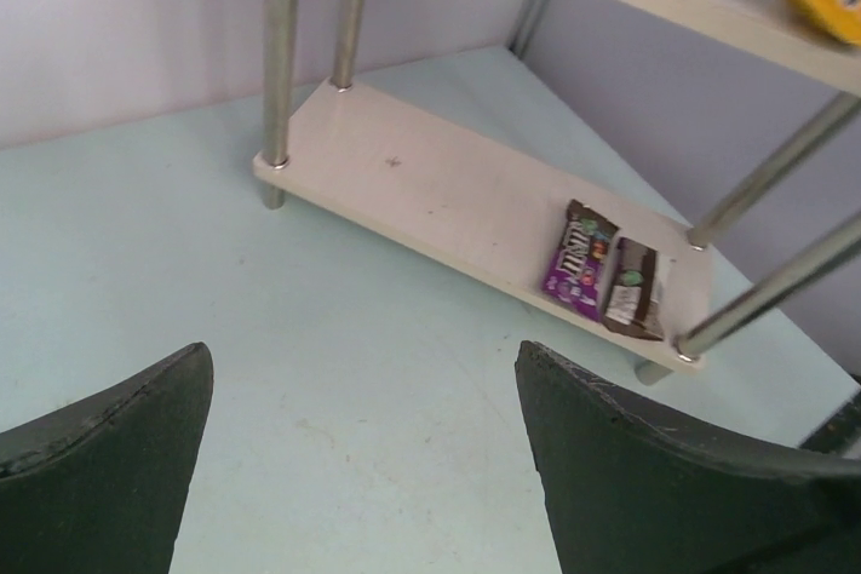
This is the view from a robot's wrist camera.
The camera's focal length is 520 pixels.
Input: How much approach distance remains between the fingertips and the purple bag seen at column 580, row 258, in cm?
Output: 28.2 centimeters
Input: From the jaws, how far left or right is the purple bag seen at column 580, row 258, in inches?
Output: 8.6 inches to the right
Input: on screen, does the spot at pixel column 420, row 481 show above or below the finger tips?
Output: below
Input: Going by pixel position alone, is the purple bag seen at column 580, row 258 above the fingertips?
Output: yes
